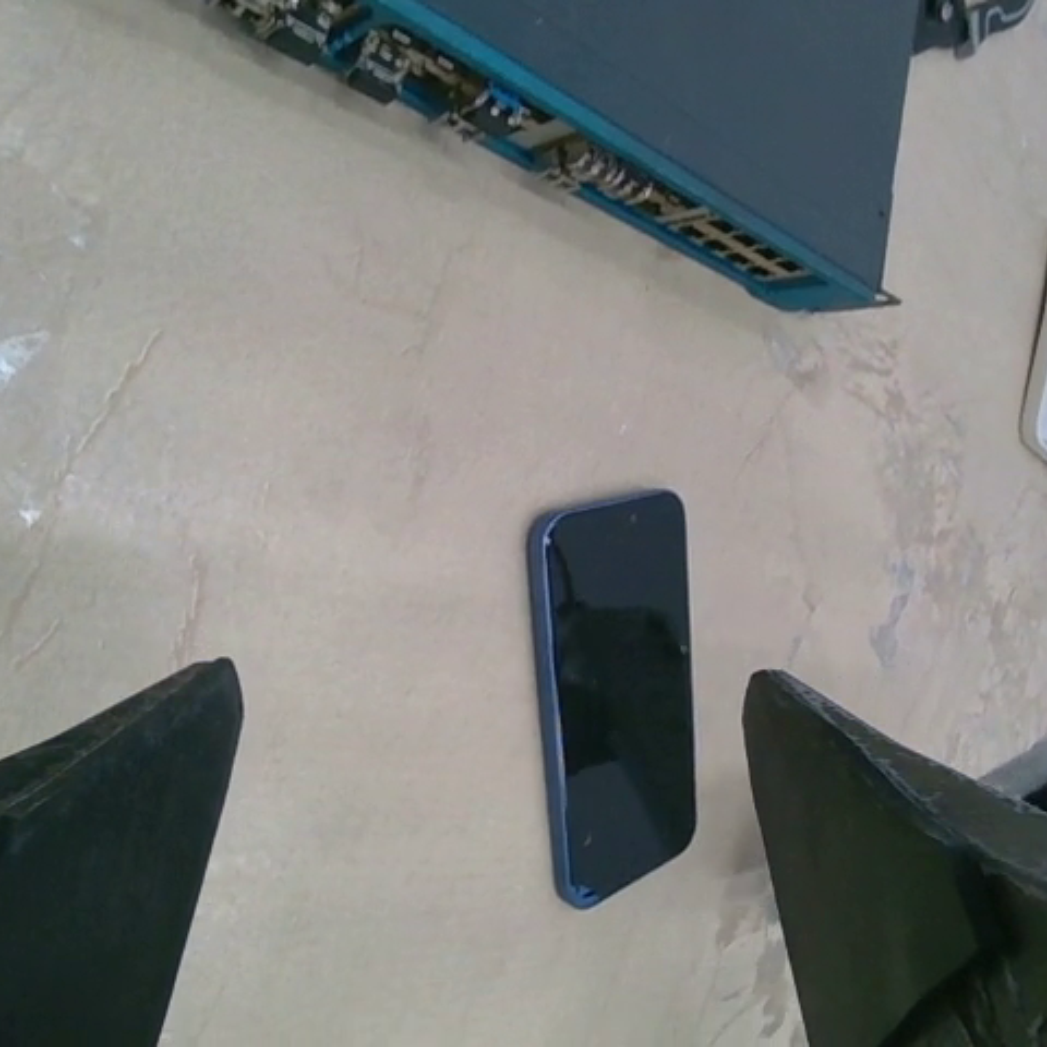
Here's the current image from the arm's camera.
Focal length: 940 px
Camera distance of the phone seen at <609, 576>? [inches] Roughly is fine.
13 in
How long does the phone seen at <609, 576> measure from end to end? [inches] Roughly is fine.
6 in
